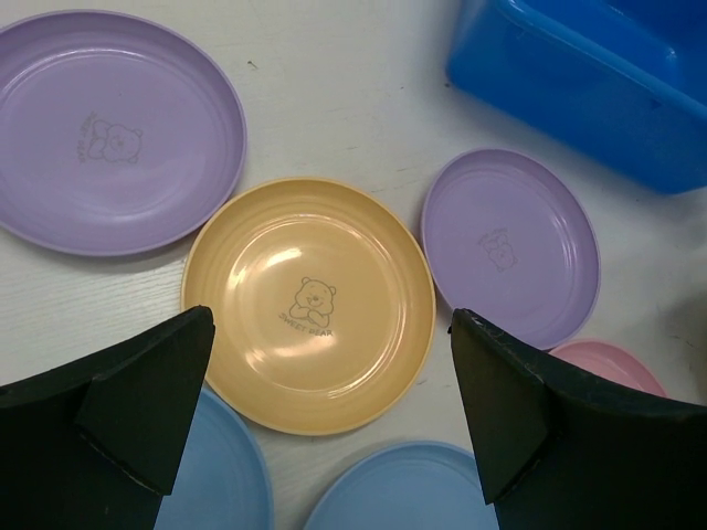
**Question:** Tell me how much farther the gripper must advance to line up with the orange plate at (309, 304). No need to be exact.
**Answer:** 118 mm.

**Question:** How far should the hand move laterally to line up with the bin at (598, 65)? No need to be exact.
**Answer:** Right: 217 mm.

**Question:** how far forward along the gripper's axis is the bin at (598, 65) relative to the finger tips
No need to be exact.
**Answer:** 283 mm.

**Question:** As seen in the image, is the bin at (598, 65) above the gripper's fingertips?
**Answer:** Yes.

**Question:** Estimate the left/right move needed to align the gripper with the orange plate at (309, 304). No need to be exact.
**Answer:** Left: 24 mm.

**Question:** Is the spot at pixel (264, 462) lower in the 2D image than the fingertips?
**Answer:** Yes.

